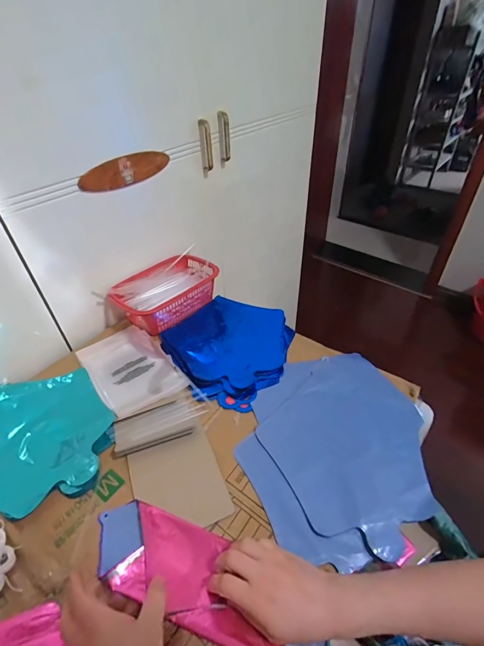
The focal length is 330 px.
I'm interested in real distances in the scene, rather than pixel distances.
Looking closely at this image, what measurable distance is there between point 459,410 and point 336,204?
5.429 ft

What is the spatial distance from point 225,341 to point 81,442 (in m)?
0.289

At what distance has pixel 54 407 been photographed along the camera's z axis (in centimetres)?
53.7

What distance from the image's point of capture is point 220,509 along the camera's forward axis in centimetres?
41.8

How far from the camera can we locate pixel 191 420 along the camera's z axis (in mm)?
505

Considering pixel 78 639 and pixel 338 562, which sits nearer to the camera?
pixel 78 639

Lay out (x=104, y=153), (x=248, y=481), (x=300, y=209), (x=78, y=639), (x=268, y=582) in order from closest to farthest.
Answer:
(x=78, y=639) < (x=268, y=582) < (x=248, y=481) < (x=104, y=153) < (x=300, y=209)

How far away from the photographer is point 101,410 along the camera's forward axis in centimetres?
52.2

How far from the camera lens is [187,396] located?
54.2 cm

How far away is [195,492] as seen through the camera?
0.434m

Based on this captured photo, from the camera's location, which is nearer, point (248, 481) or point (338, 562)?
point (338, 562)

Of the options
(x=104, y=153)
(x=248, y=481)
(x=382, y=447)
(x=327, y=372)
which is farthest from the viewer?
(x=104, y=153)

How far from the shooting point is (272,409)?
1.721ft

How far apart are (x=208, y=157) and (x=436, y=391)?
1685 millimetres

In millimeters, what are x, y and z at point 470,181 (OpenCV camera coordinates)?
(1114, -687, 1611)

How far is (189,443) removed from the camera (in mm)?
481

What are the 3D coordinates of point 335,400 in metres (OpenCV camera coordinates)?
(0.154, 0.126, 0.542)

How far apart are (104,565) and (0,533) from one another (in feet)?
0.472

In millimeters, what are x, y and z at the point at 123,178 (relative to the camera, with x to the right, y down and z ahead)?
(-218, -265, 607)

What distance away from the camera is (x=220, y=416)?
514 mm

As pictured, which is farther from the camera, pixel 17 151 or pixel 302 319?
pixel 302 319

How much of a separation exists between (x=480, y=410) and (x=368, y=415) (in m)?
1.421

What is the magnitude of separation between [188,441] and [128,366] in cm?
19.4
